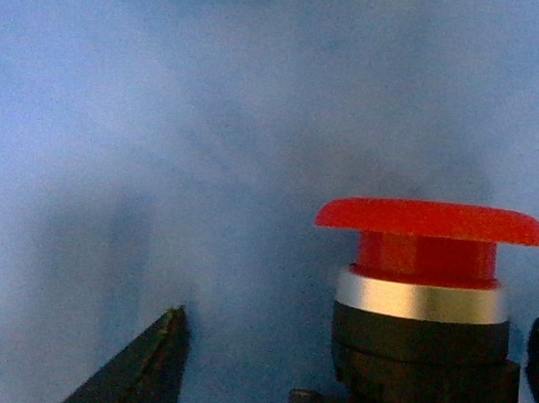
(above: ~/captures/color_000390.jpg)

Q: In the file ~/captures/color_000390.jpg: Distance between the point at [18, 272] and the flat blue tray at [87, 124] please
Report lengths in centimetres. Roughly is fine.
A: 3
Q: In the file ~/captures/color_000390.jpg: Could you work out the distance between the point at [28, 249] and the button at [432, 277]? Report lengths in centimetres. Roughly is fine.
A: 8
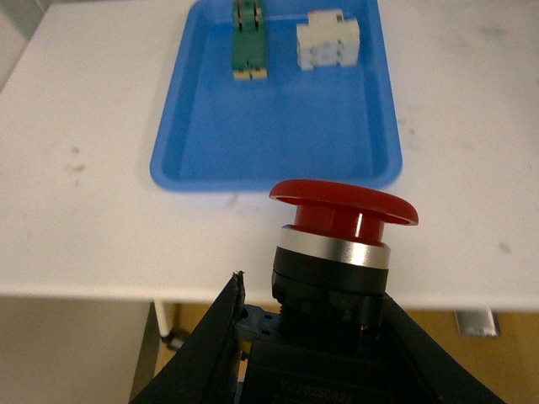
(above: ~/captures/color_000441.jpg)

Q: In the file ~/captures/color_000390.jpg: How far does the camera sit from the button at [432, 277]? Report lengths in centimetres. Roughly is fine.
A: 8
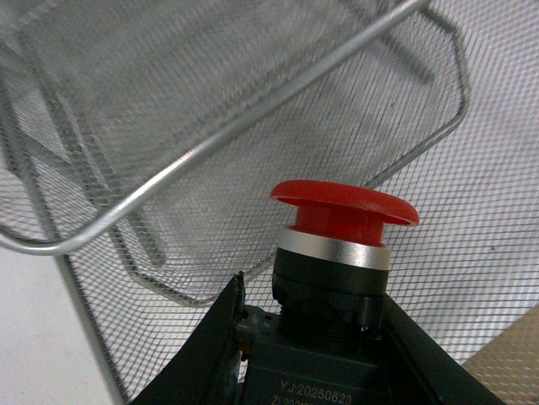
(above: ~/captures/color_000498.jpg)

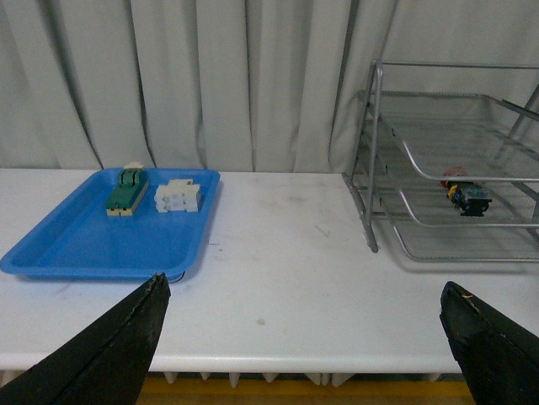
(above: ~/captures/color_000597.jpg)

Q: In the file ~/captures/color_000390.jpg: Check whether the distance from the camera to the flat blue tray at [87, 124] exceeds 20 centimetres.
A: No
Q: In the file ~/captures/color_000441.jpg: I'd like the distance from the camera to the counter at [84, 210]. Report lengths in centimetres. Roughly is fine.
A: 39
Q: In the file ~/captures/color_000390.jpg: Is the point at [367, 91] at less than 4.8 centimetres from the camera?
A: No
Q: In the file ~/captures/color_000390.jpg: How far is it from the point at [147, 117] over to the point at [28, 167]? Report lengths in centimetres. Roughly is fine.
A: 3
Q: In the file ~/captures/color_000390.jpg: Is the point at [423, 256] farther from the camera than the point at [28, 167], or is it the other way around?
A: point at [28, 167]
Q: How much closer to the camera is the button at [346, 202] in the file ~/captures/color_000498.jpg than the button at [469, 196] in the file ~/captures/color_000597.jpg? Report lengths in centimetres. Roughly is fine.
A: 44
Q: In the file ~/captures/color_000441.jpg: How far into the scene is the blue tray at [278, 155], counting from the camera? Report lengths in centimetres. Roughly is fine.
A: 39
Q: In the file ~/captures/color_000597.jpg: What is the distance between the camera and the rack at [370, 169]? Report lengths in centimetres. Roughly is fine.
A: 55
